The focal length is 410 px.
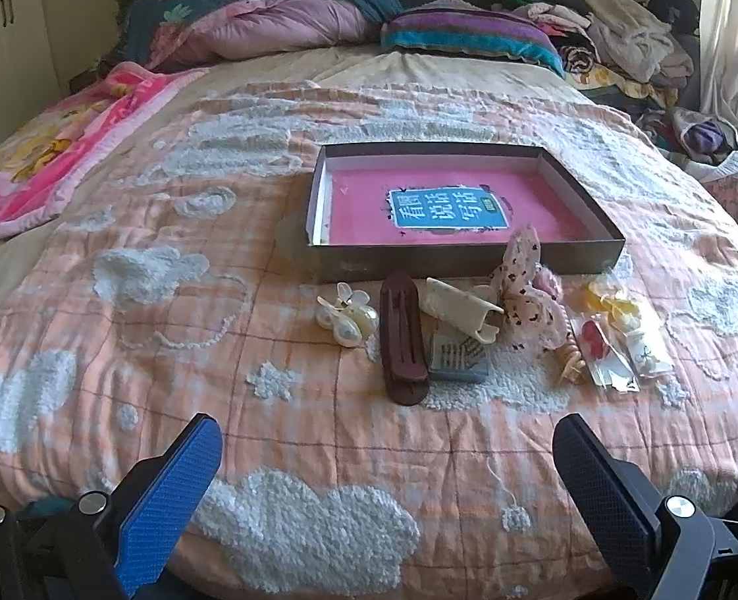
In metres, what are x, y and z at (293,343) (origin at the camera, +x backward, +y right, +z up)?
(-0.308, -0.058, -0.033)

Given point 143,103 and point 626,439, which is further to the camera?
point 143,103

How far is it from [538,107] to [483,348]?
695 millimetres

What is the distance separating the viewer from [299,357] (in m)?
0.299

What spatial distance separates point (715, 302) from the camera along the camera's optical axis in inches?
13.18

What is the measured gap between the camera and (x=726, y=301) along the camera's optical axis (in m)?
0.330

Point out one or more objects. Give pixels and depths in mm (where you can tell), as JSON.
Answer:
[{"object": "shallow dark box", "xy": [320, 199]}, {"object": "pearl flower clip", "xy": [347, 315], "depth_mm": 303}, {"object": "long brown hair clip", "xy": [403, 344], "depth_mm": 298}, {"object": "spotted fabric bow", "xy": [527, 292], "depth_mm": 273}, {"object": "small grey-blue comb", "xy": [458, 359], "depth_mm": 286}]

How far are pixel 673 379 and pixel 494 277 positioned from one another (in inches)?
7.28

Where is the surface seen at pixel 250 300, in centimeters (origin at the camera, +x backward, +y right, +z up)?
(-33.6, -10.1, 0.0)

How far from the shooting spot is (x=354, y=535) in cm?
22.2

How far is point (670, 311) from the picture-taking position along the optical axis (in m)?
0.327

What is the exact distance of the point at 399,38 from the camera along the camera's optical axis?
1.106 m

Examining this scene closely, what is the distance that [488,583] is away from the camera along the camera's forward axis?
21.4cm

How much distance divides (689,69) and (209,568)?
2.233 m

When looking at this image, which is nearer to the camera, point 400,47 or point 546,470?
point 546,470

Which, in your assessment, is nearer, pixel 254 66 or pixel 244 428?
pixel 244 428

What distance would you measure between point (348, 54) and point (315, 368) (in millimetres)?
1200

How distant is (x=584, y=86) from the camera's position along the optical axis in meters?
1.387
